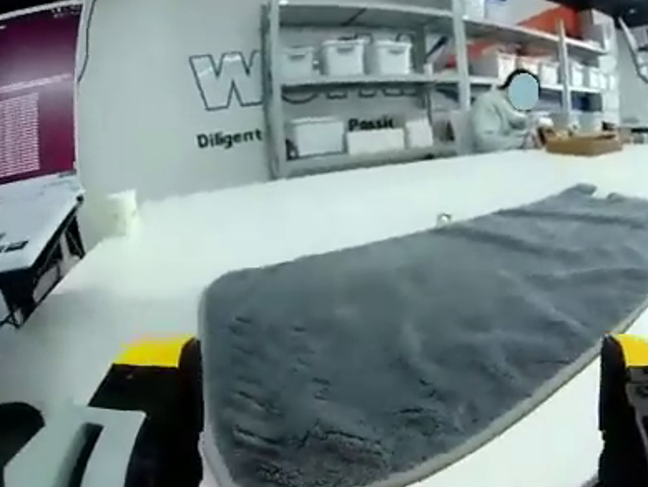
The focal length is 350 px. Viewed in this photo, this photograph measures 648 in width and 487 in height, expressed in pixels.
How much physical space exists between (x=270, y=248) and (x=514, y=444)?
16.92 inches

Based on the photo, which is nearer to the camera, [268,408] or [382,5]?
[268,408]

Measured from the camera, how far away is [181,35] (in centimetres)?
230.0

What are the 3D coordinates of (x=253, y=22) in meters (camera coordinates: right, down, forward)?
(-0.669, -1.751, 2.449)

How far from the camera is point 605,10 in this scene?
10.171 ft

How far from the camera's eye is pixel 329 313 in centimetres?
30.9

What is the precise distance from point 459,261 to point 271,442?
285 millimetres

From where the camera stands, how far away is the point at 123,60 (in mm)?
2176

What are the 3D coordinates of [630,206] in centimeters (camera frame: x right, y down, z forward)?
(51.6, -4.2, 43.1)

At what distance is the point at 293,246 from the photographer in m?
0.52

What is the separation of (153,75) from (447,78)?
7.741 ft

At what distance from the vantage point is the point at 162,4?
7.039 feet

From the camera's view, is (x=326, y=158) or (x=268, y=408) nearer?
(x=268, y=408)

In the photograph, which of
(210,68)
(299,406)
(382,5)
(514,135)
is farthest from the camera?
(210,68)

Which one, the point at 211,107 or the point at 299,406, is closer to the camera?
the point at 299,406

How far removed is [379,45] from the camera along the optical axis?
7.138ft

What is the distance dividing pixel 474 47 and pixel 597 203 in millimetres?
3427

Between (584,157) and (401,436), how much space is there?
1.38m

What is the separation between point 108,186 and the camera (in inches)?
94.87

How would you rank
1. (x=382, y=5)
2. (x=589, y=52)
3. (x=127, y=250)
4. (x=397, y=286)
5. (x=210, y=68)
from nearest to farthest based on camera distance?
1. (x=397, y=286)
2. (x=127, y=250)
3. (x=382, y=5)
4. (x=210, y=68)
5. (x=589, y=52)

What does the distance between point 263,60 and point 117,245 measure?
7.963 ft

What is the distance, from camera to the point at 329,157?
2442 millimetres

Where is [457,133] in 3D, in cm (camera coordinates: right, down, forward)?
(75.7, -62.2, 183.9)
